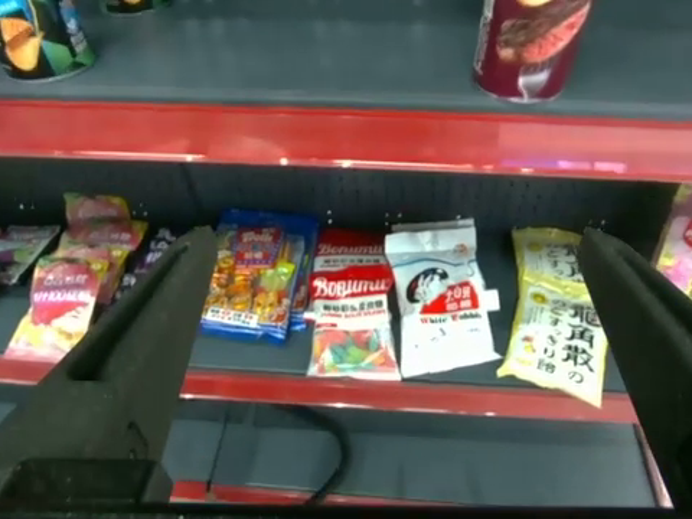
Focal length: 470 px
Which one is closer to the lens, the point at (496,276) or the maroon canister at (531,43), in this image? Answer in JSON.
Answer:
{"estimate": "maroon canister at (531,43)"}
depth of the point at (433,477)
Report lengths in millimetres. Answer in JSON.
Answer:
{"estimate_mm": 931}
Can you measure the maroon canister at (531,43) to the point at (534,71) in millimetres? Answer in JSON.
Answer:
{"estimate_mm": 18}
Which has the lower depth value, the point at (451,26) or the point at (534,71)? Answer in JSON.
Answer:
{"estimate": "point at (534,71)"}
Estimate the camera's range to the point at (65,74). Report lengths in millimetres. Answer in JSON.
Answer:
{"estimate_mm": 366}
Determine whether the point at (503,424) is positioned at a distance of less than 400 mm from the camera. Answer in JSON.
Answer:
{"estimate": false}
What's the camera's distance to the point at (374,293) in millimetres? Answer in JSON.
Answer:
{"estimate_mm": 680}
